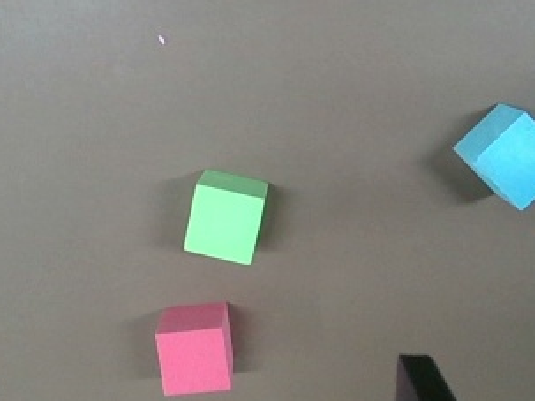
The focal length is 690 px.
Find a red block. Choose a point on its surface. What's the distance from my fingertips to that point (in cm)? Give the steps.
Where the fingertips would meet: pixel (195, 390), depth ≈ 16.4 cm
Red block: pixel (191, 340), depth ≈ 60.9 cm
Forward = object depth − fingertip depth = 60.9 − 16.4 = 44.5 cm
Right of the fingertips ≈ -3.2 cm
Down from the fingertips ≈ 12.4 cm
Straight-line distance = √(forward² + right² + down²) = √(44.5² + (-3.2)² + 12.4²) = 46.3 cm
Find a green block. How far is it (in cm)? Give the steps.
Pixel: (226, 211)
Edge pixels: (216, 256), (234, 175)
Apparent span = √((234 − 216)² + (256 − 175)²) = 83 px
Real span ≈ 7.3 cm
Distance = focal length × real span ÷ apparent span = 690 × 7.3 ÷ 83 = 60.7 cm
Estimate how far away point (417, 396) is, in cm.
13.1
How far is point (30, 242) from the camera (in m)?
0.652
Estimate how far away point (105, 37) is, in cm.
62.0
